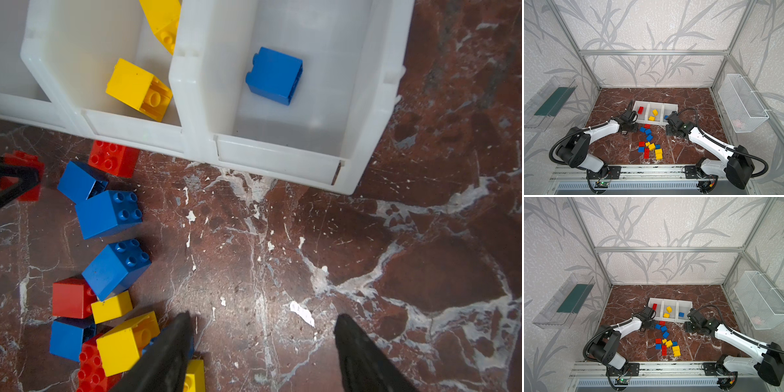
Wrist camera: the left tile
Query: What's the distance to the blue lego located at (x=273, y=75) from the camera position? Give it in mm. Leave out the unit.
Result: 185
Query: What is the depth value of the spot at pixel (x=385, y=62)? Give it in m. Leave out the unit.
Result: 0.115
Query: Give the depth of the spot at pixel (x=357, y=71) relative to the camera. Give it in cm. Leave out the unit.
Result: 19.0
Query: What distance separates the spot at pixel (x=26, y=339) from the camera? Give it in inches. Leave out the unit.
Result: 9.8
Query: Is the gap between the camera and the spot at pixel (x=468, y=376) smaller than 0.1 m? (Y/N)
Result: N
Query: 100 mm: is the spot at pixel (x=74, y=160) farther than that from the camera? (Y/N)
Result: Y
